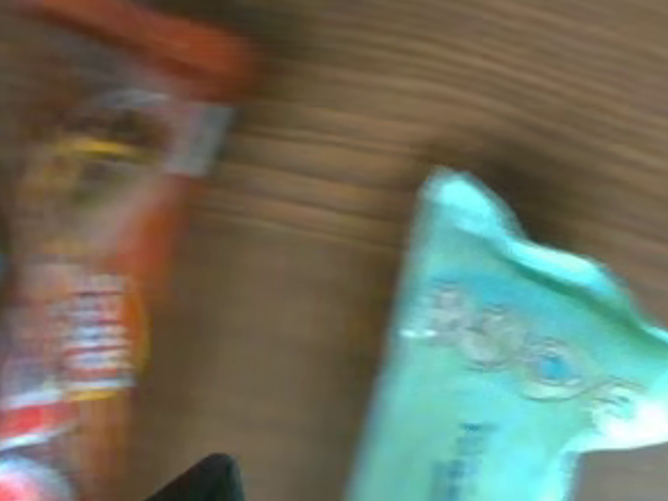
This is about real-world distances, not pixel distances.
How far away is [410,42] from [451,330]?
8.1cm

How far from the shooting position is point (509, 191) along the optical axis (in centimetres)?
18.9

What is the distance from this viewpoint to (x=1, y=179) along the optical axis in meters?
0.206

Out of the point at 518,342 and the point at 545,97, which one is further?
the point at 545,97

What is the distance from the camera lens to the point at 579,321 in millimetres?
146

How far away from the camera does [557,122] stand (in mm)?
188

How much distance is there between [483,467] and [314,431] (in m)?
0.057

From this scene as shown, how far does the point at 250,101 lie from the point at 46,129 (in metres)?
0.048

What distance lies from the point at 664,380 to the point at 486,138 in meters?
0.080

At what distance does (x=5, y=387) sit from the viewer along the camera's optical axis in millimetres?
179

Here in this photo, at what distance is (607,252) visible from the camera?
0.186 meters

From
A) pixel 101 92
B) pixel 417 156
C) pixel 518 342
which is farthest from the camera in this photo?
pixel 417 156

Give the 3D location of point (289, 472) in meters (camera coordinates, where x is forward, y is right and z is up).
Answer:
(0.197, -0.010, -0.056)

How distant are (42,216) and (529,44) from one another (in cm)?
12.3

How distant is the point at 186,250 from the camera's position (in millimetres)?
200

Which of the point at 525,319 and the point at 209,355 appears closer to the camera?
the point at 525,319

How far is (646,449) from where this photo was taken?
184mm

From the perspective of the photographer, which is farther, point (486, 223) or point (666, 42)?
point (666, 42)

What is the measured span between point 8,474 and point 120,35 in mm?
98

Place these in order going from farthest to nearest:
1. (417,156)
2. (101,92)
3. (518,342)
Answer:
(417,156) → (101,92) → (518,342)

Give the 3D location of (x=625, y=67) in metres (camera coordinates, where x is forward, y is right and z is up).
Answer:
(0.185, 0.077, 0.049)

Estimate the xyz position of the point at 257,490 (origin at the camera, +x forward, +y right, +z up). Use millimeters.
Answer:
(198, -18, -61)

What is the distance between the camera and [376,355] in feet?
0.636
